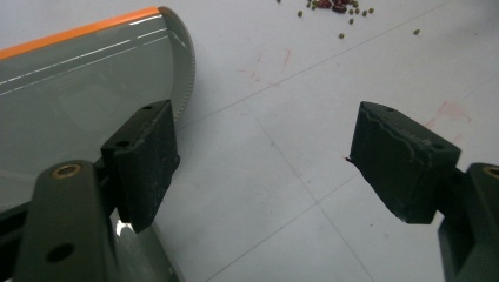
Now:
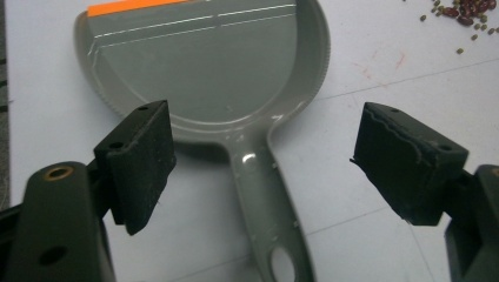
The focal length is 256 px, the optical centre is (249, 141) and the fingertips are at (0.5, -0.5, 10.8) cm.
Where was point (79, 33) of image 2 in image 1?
out of view
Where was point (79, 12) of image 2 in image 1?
out of view
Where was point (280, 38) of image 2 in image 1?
[156, 62]
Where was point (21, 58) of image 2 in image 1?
out of view
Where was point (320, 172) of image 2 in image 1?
[222, 194]
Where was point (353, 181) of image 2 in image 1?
[261, 194]
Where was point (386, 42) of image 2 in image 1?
[269, 43]
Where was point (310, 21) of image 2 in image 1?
[179, 40]
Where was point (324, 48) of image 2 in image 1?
[189, 65]
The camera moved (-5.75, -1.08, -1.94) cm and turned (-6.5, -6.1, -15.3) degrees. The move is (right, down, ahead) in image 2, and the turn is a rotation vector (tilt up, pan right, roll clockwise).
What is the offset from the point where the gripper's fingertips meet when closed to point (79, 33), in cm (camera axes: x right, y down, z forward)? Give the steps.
Same point in image 1: out of view, so can't triangulate
Depth: about 18.8 cm
Right of the camera = (x - centre x) * depth / focal length = (79 - 249) * 18.8 / 256 = -12.5 cm
Down from the camera = (y - centre y) * depth / focal length = (33 - 141) * 18.8 / 256 = -7.9 cm
From the fingertips = (right, down, depth) - fingertips = (-12.5, -7.9, 18.8) - (0.5, -0.5, 10.8) = (-13.0, -7.4, 8.0) cm
Between the fingers? no
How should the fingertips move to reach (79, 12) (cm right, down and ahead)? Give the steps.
Same point in image 1: out of view, so can't triangulate
Depth: about 20.2 cm
Right of the camera: about -13.6 cm
Down from the camera: about -10.3 cm
From the fingertips = (right, down, depth) - fingertips = (-13.6, -10.3, 20.2) - (0.5, -0.5, 10.8) = (-14.1, -9.8, 9.4) cm
Between the fingers? no
